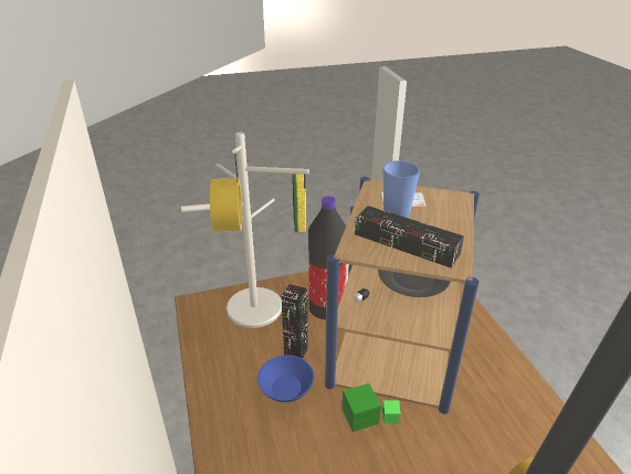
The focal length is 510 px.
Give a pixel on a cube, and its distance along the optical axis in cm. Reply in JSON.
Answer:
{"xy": [391, 411], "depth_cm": 99.3}

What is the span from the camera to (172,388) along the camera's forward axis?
1997mm

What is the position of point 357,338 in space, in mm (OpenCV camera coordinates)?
(97, 234, 1181)

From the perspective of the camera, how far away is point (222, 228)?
920mm

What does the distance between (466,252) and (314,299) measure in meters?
0.43

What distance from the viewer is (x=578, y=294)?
2445 mm

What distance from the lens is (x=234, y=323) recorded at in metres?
1.23

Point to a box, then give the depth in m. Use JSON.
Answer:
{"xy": [295, 320], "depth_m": 1.068}

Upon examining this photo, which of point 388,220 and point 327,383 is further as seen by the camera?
point 327,383

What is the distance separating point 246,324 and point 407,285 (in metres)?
0.39

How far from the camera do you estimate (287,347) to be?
112.4 cm

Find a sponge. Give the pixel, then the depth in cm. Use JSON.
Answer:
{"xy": [298, 202], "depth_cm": 105.7}

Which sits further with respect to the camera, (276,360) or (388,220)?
(276,360)

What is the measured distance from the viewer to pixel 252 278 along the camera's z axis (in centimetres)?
120.7

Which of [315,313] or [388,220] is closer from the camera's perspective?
[388,220]

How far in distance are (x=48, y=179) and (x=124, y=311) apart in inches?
21.22

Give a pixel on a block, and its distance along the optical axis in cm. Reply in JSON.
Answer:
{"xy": [360, 407], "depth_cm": 97.1}

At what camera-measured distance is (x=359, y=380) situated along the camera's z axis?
1083 mm

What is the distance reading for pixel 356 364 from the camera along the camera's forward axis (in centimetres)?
112.0

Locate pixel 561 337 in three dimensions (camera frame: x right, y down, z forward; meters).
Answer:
(1.069, 0.436, 2.214)

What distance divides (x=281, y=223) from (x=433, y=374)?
6.357 feet
